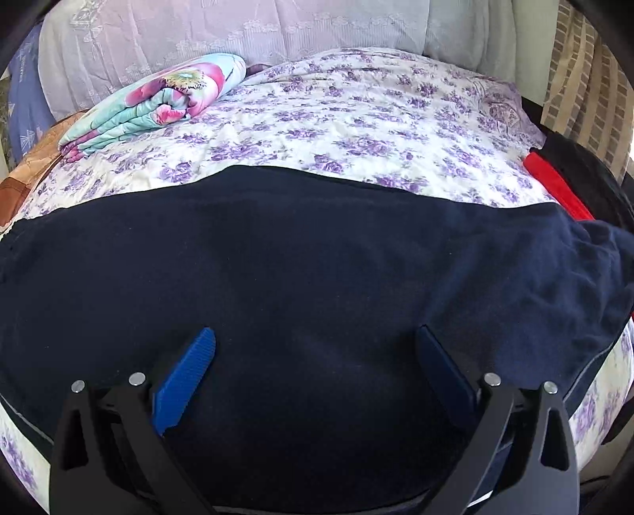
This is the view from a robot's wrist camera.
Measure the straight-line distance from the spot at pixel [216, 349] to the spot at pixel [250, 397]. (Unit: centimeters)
2.7
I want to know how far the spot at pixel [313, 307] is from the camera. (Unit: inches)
4.4
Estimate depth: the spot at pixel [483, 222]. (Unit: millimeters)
149
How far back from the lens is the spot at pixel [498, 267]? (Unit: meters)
0.125
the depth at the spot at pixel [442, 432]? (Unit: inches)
3.1
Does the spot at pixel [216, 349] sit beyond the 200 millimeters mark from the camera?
no
